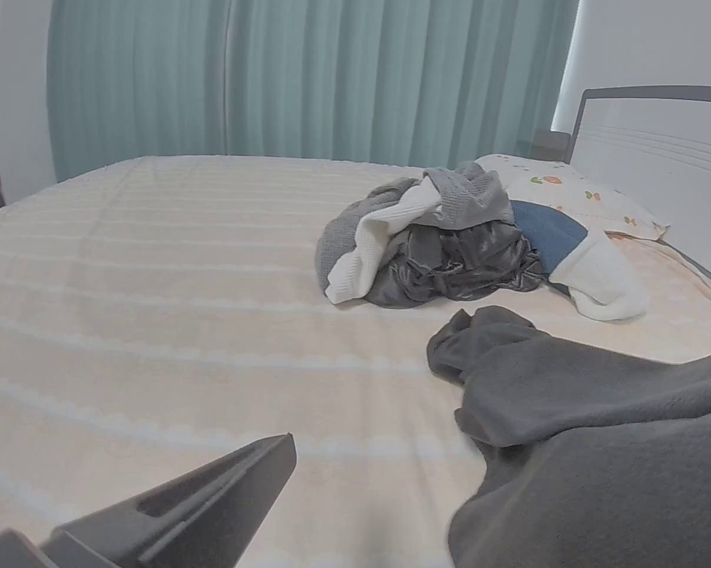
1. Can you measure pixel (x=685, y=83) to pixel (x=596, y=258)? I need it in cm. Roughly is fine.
77 centimeters.
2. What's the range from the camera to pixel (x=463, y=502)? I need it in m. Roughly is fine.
0.15 meters.
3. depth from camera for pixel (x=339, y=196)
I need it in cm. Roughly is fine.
71 centimeters.
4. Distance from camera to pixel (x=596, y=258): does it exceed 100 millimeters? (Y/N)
Y.
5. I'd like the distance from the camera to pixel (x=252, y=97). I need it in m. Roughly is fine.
1.47 meters.
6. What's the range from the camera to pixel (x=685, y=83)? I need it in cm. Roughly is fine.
41 centimeters.
